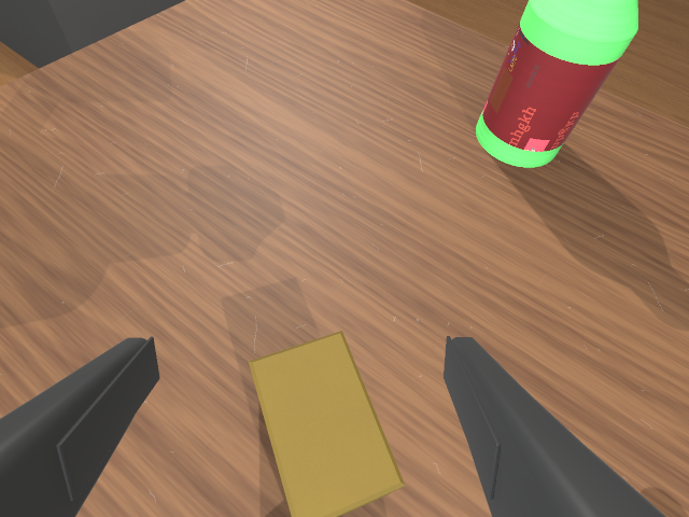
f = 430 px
[request] Between the block at x=323, y=429 and the bottle at x=552, y=75, what's closest to the camera?
[reply] The block
[request] Report the point-to-point distance between the block at x=323, y=429 and the bottle at x=552, y=75. (in cm)
[reply] Roughly 22.9 cm
[request] When you look at this photo, can you tell me which of the two, the spot at pixel x=366, y=467 or the spot at pixel x=510, y=156, is positioned farther away from the camera that took it?
[reply] The spot at pixel x=510, y=156
[request] Give me the depth of the spot at pixel x=54, y=327. (in cm)
[reply] Roughly 21.5 cm
[request] What's the depth of the spot at pixel x=117, y=274 in this frame, in cm?
[reply] Roughly 23.4 cm
